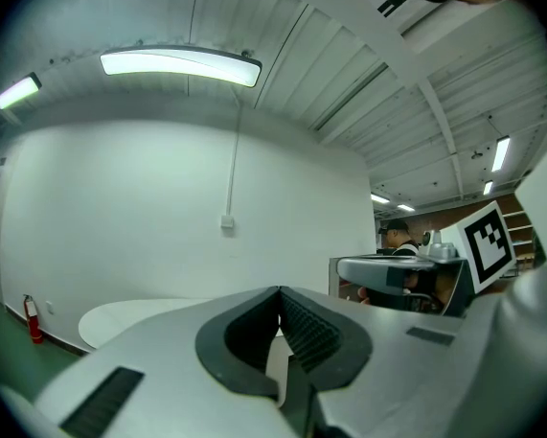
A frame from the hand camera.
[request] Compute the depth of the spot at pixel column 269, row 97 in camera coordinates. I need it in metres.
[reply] 1.203 m
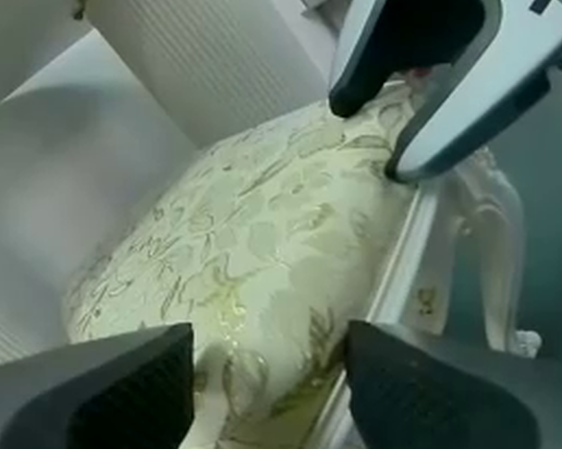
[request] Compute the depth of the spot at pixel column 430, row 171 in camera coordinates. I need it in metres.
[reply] 0.127 m
